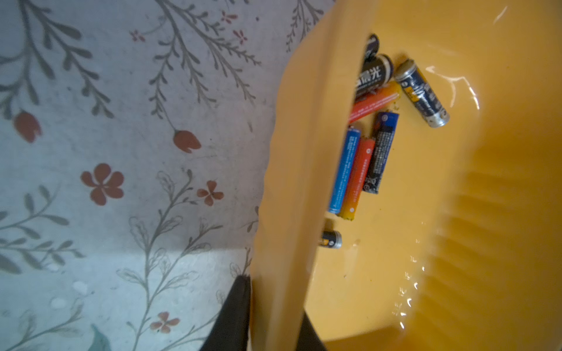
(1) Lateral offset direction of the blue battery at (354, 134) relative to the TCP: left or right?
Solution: Right.
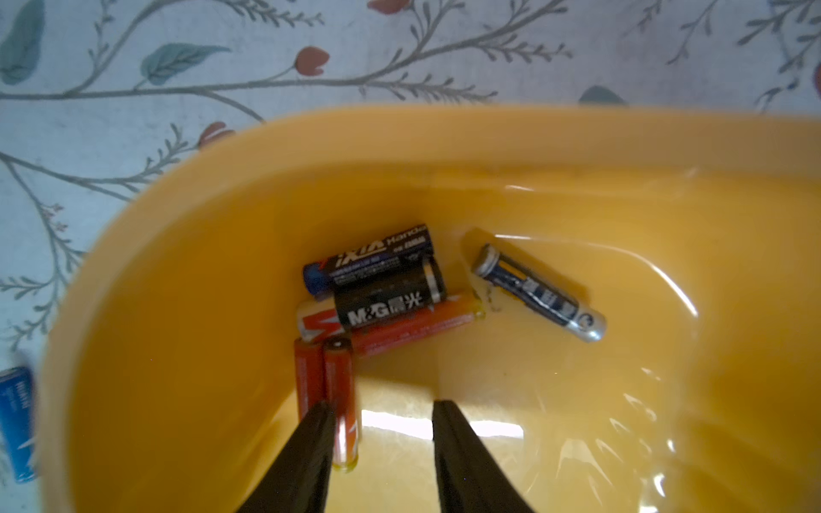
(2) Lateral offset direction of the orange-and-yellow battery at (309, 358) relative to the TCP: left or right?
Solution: Left.
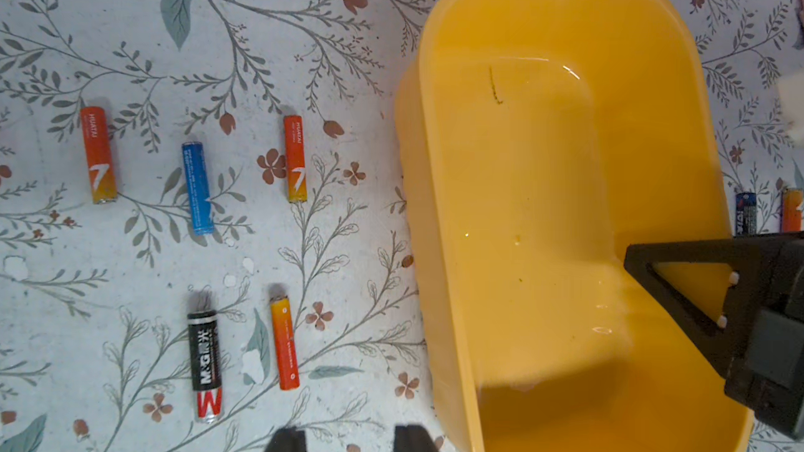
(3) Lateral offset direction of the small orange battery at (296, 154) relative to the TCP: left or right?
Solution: Left.
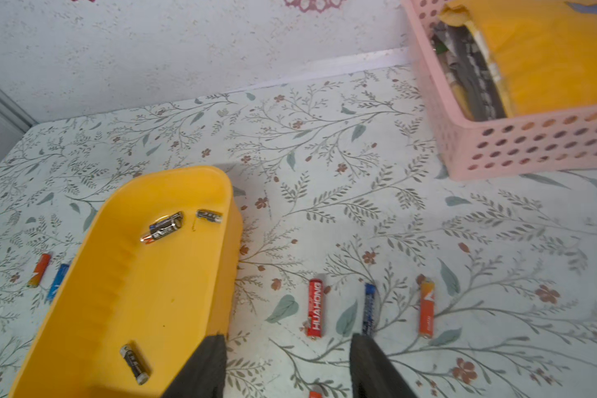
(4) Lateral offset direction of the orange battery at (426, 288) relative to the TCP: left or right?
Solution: Right.
